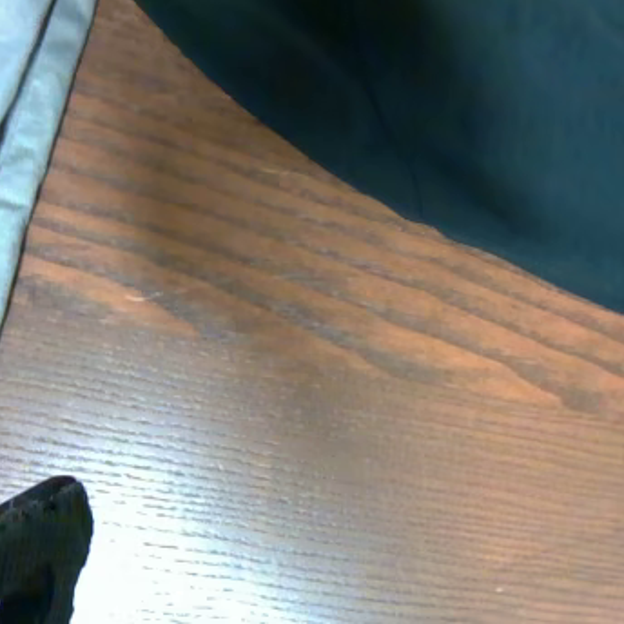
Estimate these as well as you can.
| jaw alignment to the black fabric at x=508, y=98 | Right: 61 mm, up: 37 mm |
